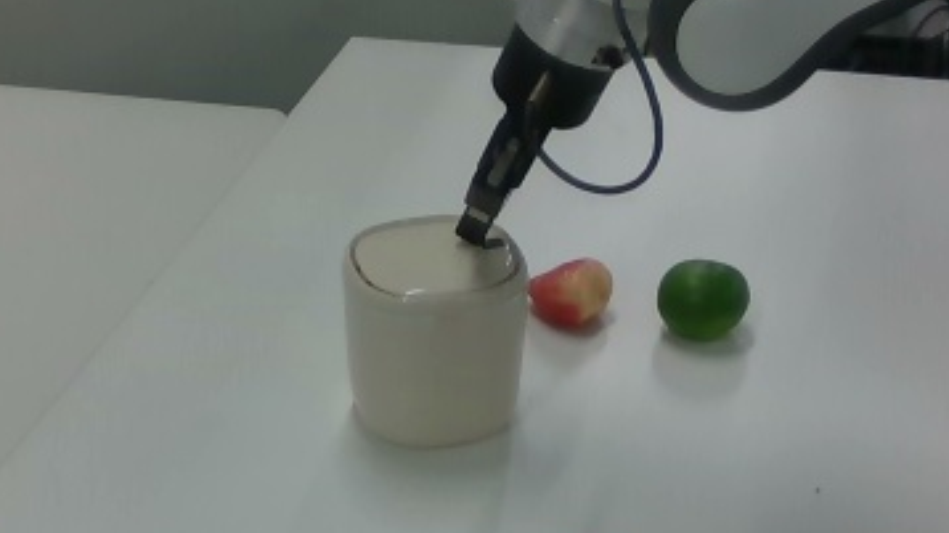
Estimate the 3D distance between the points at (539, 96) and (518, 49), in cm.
3.5
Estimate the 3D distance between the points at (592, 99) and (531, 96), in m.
0.042
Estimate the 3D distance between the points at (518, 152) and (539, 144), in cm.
2.5
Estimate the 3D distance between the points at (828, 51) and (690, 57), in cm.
7.5
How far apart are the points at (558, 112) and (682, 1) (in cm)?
17.4
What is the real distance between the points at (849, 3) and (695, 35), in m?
0.083
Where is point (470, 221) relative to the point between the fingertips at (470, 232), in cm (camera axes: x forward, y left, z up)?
-2.3, 0.3, 0.4
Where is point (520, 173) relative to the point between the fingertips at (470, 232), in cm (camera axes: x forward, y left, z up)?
-6.8, -2.7, 3.1
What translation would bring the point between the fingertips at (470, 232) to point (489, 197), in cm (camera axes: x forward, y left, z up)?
-8.3, -0.2, 1.2
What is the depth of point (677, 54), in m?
0.937
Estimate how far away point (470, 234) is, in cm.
120.1
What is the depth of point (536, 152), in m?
1.131
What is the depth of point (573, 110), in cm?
109.0
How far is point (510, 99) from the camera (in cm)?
109.7
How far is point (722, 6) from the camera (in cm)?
90.7
